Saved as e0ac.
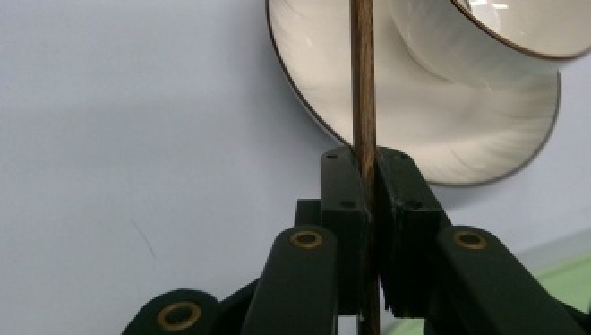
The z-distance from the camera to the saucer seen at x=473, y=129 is 229 millimeters.
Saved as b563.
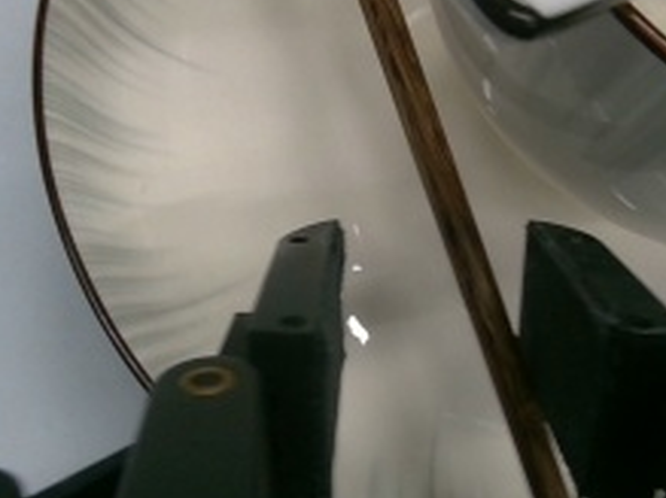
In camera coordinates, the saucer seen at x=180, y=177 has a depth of 126 millimeters.
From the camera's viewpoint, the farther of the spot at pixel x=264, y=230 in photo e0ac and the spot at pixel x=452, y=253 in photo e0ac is the spot at pixel x=264, y=230 in photo e0ac.
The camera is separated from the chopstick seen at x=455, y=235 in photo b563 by 91 millimeters.
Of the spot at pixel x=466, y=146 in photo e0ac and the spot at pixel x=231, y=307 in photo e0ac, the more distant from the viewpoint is the spot at pixel x=466, y=146 in photo e0ac.
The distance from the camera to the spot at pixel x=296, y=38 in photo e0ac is 213 millimeters.
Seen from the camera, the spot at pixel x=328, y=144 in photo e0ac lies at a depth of 211 millimeters.
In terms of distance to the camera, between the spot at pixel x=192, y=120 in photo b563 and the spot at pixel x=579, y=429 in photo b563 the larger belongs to the spot at pixel x=192, y=120 in photo b563.
